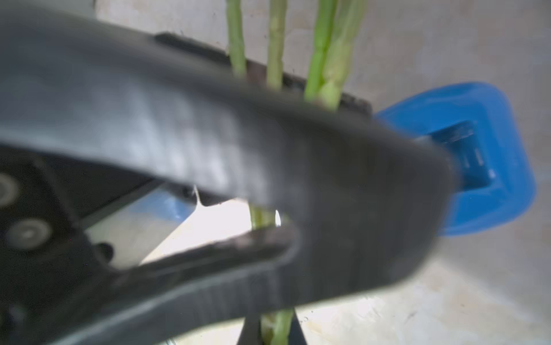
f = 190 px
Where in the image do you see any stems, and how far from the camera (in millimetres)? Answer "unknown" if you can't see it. <277, 325>, 67 millimetres
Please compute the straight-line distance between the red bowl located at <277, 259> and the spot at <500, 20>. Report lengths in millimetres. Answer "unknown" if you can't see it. unknown
